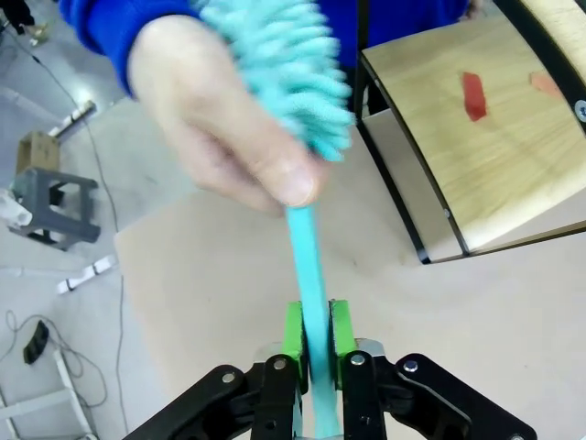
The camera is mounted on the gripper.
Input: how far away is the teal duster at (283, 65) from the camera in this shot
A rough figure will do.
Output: Approximately 0.13 m.
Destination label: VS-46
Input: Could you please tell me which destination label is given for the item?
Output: VS-46
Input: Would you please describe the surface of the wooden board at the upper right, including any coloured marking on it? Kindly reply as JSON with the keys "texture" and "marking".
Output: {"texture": "light wood grain", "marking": "red patch"}
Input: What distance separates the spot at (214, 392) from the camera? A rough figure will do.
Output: Approximately 0.09 m.
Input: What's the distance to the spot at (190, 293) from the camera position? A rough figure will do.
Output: Approximately 0.43 m.
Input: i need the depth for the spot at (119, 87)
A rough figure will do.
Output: Approximately 1.67 m.
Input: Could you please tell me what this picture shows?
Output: A person's hand and a robotic gripper with green fingertips are both holding a teal duster, near a wooden-panelled piece with a black frame.
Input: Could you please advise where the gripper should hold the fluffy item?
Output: By its flat, smooth handle.
